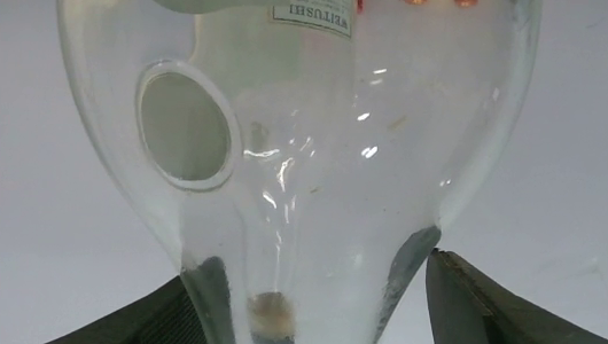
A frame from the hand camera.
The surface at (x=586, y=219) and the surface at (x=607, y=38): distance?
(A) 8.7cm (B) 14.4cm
B

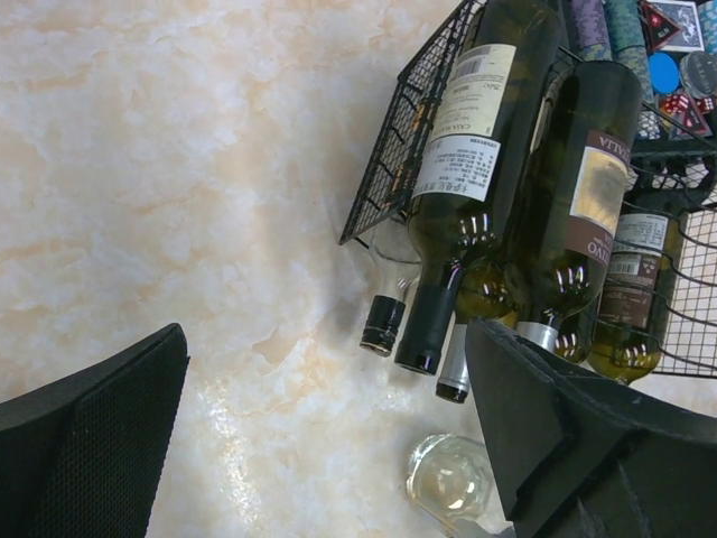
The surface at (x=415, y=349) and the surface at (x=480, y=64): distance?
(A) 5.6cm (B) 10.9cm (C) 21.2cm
C

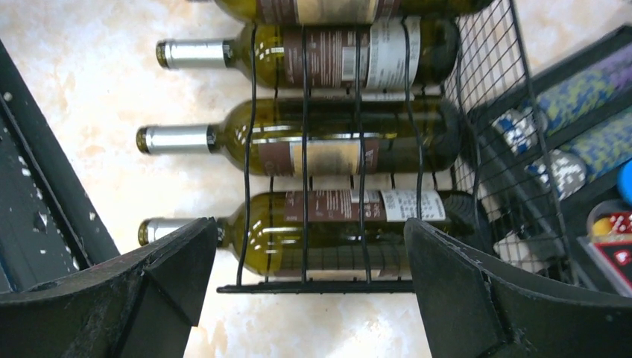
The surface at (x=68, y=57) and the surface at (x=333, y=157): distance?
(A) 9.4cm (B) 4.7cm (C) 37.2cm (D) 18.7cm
C

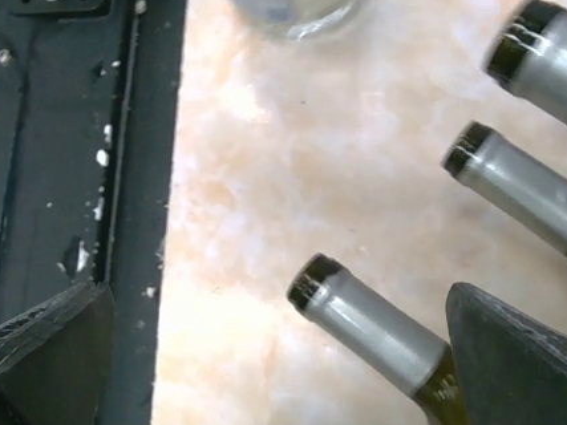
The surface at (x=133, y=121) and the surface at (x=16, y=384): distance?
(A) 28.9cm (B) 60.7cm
A

